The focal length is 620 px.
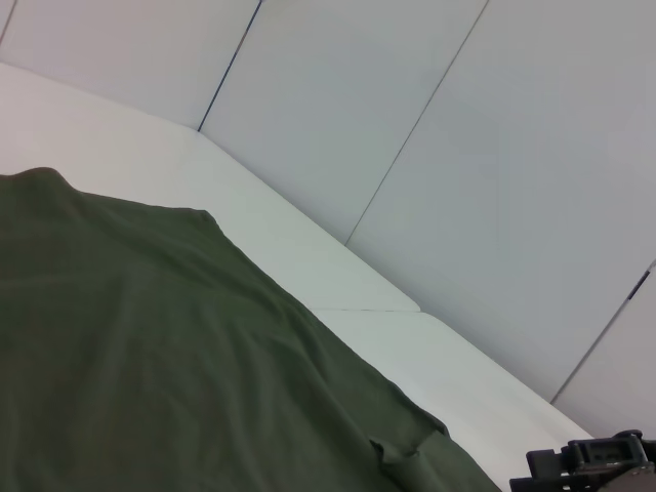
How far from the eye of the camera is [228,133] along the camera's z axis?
1.160 m

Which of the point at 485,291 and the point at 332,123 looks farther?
the point at 332,123

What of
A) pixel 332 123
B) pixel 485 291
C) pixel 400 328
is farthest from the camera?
pixel 332 123

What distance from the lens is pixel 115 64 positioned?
3.295 ft

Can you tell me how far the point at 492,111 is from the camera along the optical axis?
0.899 m

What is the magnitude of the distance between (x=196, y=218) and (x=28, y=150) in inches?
7.07

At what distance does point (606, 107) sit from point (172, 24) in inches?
26.66

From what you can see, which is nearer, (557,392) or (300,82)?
(557,392)

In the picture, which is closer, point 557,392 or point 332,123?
point 557,392

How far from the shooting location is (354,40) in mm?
1029

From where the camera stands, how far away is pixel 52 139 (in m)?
0.708

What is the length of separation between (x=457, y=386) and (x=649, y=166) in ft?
1.252

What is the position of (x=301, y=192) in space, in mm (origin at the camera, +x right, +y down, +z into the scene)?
(-34, -101, 1071)

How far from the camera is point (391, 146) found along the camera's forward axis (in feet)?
3.233

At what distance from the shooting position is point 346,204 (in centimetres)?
102.3

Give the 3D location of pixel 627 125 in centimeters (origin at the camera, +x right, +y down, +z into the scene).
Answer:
(38.9, -15.9, 80.1)

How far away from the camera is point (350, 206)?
1019mm

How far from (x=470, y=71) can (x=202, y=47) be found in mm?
473

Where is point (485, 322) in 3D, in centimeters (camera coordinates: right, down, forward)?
(23.1, 10.1, 88.4)

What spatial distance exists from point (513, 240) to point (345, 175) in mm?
295

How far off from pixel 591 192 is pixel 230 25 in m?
0.675

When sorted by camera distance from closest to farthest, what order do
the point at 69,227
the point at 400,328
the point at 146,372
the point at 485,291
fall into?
the point at 146,372 < the point at 69,227 < the point at 400,328 < the point at 485,291

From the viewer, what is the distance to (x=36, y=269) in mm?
432
